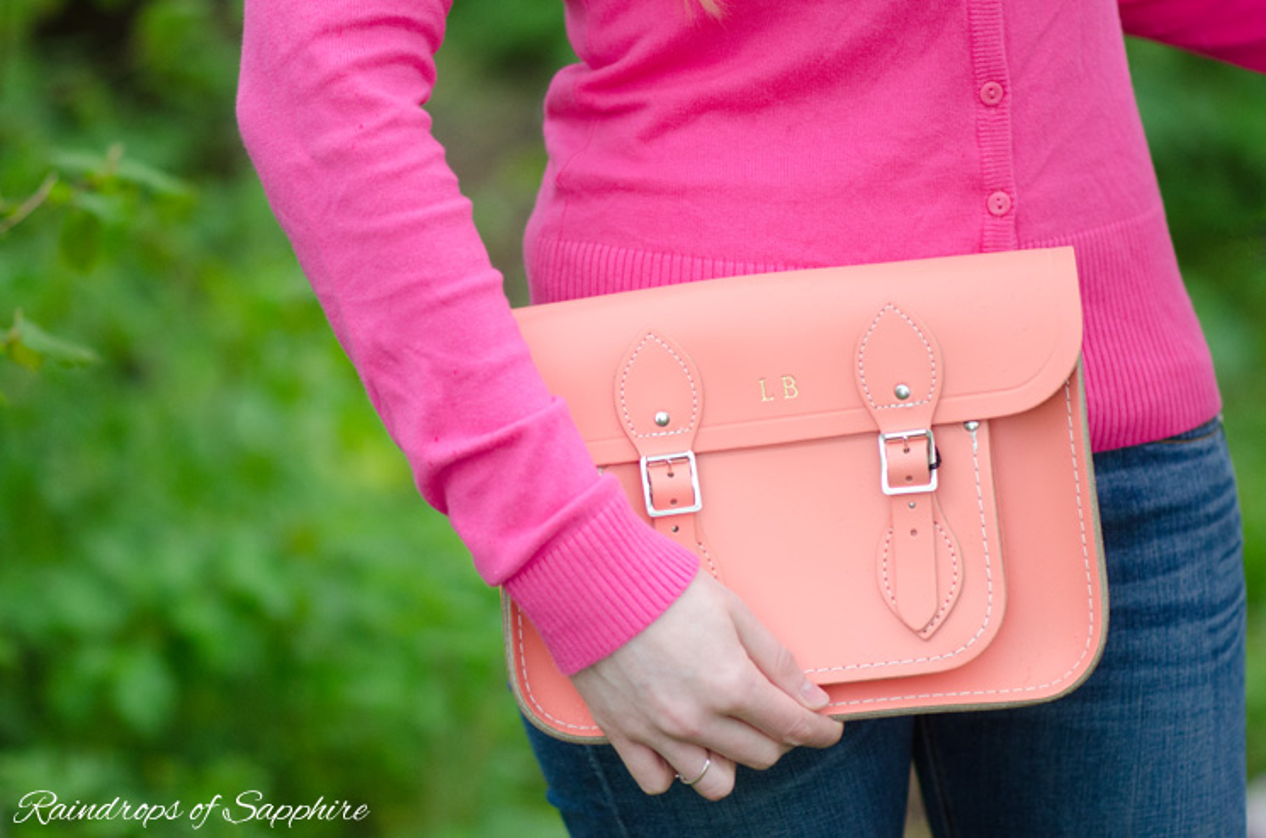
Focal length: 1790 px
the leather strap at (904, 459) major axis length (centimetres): 16
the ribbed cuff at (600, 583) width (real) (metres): 0.07
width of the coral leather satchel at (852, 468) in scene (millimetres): 295
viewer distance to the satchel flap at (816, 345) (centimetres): 91
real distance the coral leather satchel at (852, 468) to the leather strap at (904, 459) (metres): 0.03
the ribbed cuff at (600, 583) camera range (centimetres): 82
